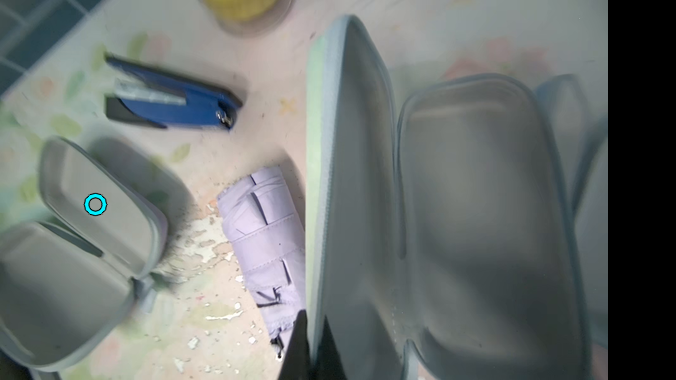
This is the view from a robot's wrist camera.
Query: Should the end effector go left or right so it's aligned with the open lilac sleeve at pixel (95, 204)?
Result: Left
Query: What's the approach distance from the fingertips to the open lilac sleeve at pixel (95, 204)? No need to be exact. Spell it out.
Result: One hundred forty millimetres
